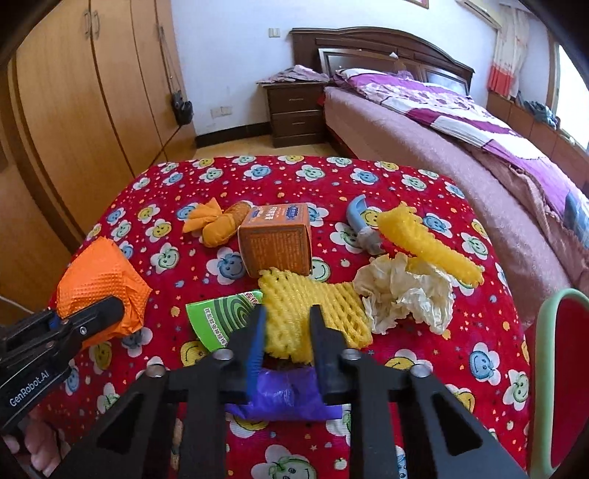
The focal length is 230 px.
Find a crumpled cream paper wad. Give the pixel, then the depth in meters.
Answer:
(405, 295), 0.126 meters

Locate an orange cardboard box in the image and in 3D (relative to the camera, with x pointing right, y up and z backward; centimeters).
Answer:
(276, 240), at (-0.9, 0.8, -15.8)

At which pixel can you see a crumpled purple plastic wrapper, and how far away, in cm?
(284, 398), 10.6 cm

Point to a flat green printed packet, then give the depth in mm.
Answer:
(217, 317), 151 mm

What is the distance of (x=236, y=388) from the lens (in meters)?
0.064

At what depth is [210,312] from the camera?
15.1cm

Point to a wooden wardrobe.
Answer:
(92, 111)

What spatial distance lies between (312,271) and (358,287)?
0.046 m

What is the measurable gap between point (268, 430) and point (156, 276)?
0.171 metres

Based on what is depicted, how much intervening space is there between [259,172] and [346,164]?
0.414 ft

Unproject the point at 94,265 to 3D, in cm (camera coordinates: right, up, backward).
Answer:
(-13.2, -0.9, -11.2)

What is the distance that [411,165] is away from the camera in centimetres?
69.8

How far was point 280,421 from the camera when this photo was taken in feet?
0.373

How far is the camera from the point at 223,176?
306 millimetres

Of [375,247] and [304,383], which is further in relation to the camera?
[375,247]

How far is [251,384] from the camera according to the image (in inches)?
2.77

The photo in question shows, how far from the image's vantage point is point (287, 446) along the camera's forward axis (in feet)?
0.335

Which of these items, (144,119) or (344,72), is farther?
(344,72)

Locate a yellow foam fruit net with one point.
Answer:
[288,316]

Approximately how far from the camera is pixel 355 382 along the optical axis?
0.064 m

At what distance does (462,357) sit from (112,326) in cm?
25.3

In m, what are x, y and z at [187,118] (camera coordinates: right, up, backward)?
(-0.708, 0.920, -1.260)
